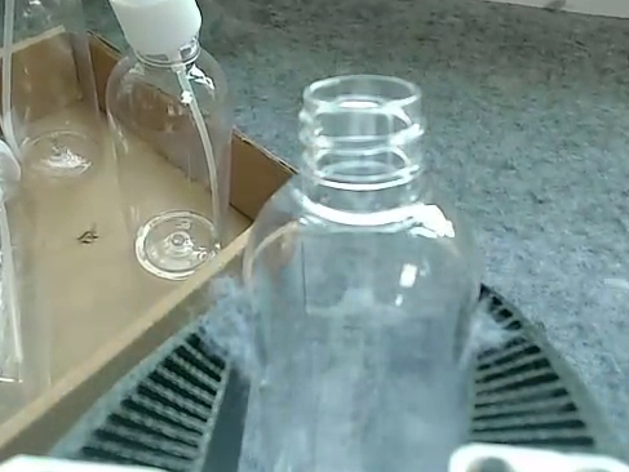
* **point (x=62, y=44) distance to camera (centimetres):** 22.5
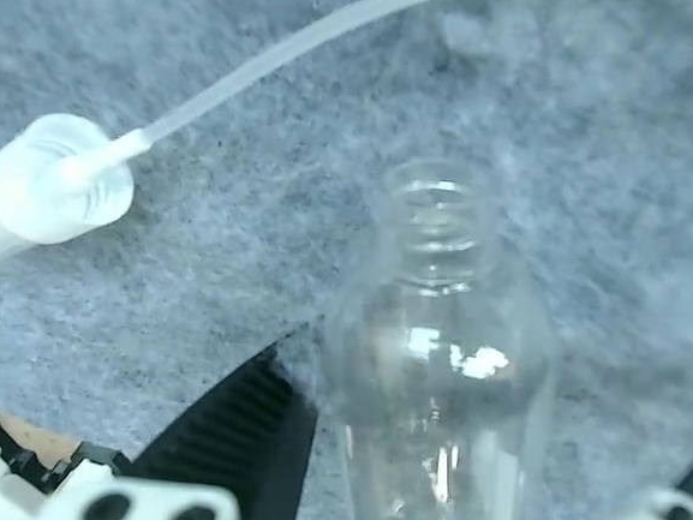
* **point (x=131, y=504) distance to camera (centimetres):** 7.5
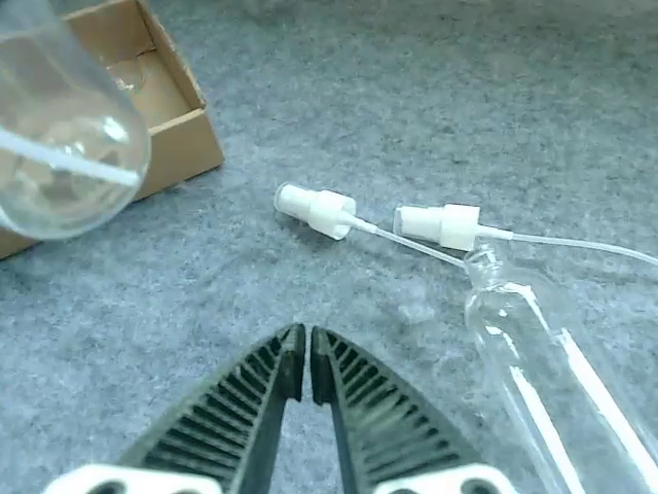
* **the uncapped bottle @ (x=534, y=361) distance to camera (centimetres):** 20.6
